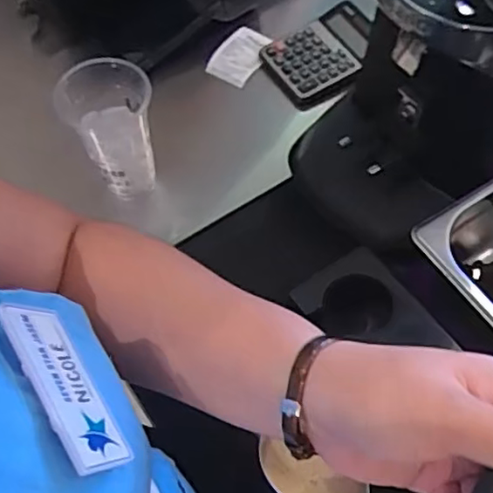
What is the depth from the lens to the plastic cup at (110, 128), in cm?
65.9
